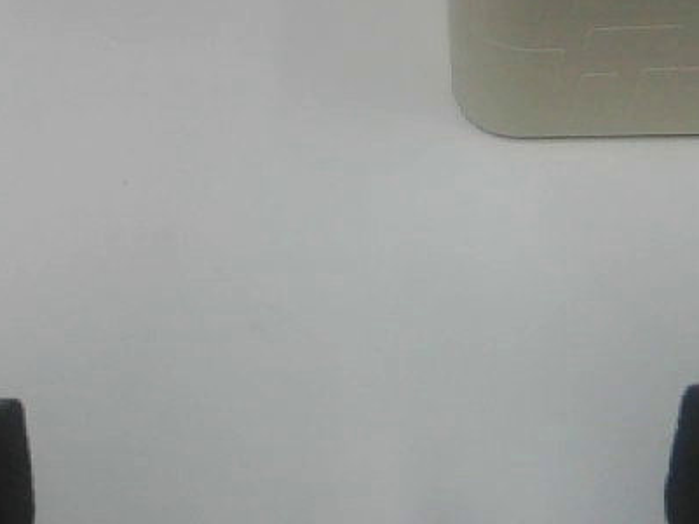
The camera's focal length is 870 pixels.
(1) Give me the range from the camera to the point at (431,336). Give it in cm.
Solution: Around 37.1 cm.
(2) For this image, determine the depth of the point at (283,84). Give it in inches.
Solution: Around 17.6 in.
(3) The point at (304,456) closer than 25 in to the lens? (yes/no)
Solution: Yes.
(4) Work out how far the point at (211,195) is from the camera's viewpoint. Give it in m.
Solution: Around 0.415 m.
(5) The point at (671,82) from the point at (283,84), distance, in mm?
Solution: Around 188 mm.
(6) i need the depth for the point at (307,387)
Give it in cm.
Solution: Around 36.3 cm.
